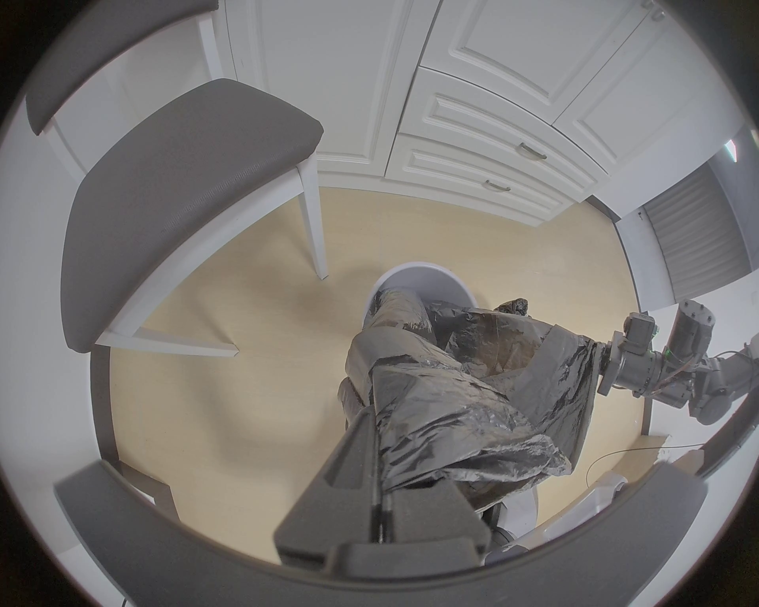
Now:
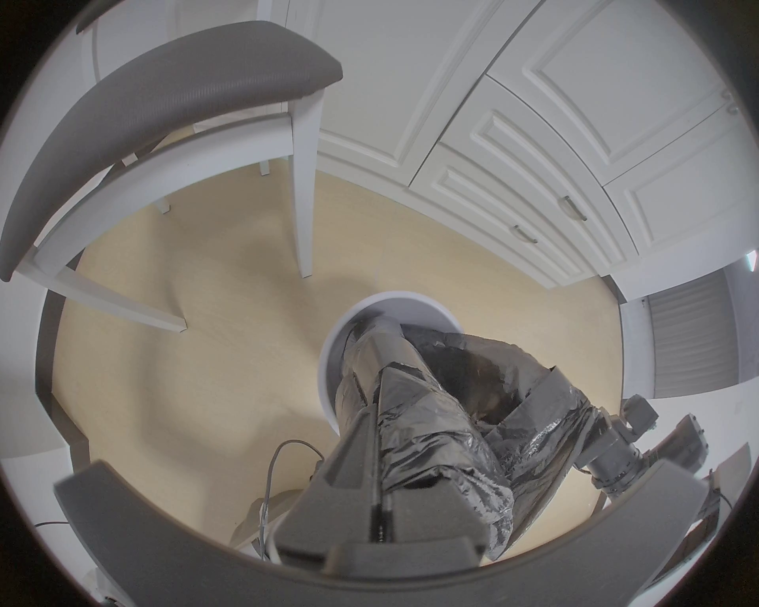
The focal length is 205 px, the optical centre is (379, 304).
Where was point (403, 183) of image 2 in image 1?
[378, 174]
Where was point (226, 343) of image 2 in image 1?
[276, 351]
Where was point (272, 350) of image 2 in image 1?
[316, 345]
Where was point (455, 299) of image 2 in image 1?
[452, 259]
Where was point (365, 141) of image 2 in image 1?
[336, 151]
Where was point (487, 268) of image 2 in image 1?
[474, 225]
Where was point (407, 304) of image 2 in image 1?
[412, 272]
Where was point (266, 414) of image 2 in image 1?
[326, 398]
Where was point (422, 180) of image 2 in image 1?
[394, 167]
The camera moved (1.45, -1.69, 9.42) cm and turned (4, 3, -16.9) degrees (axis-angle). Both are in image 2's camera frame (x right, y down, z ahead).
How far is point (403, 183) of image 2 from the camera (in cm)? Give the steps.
Match in image 1: (378, 174)
Lens distortion: too large to triangulate
Depth by eye ≈ 54.4 cm
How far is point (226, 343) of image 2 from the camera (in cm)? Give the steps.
Match in image 1: (276, 351)
Lens distortion: too large to triangulate
Depth by eye ≈ 39.6 cm
